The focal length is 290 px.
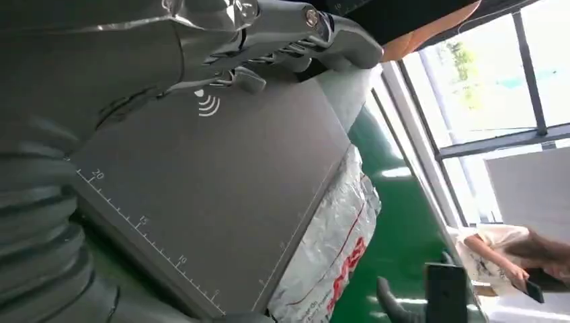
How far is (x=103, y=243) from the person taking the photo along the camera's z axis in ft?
0.64

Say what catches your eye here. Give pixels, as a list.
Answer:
- ruler scale (134, 229)

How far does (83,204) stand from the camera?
18.1 cm
